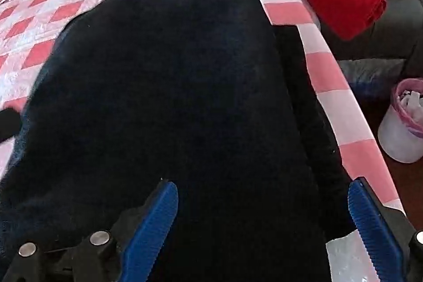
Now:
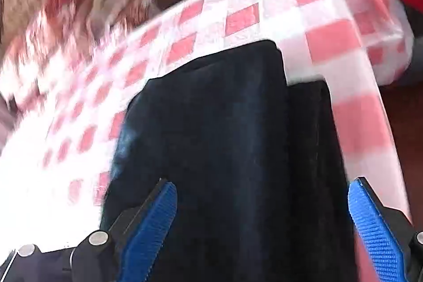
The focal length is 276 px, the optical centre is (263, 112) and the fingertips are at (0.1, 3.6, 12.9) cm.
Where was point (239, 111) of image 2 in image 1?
[225, 32]
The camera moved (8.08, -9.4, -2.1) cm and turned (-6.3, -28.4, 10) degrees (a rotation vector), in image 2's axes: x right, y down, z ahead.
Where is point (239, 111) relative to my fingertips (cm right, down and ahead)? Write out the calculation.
Same point in image 1: (225, 32)
Lens distortion: small
Without the rotation = (225, 32) rotated by (6.3, 28.4, -10) degrees = (349, -11)
Parallax in y = -11 − 111 = -122 px
Pixels from centre = -11 − 112 = -123 px
Depth = (focal length × move down − pixels from centre × move ahead) ÷ parallax = (276 × (-9.4) − (-123) × (-2.1)) ÷ (-122) = (-2594.4 − 258.3) ÷ (-122) = -2852.7 ÷ (-122) = 23.4 cm
Right of the camera = (x − centre x) × depth ÷ focal length = (239 − 263) × 23.4 ÷ 276 = -2.0 cm
Down from the camera = (y − centre y) × depth ÷ focal length = (111 − 112) × 23.4 ÷ 276 = -0.1 cm
From the fingertips = (right, down, depth) − fingertips = (-2.0, -0.1, 23.4) − (0.1, 3.6, 12.9) = (-2.1, -3.7, 10.5) cm
Between the fingers? no
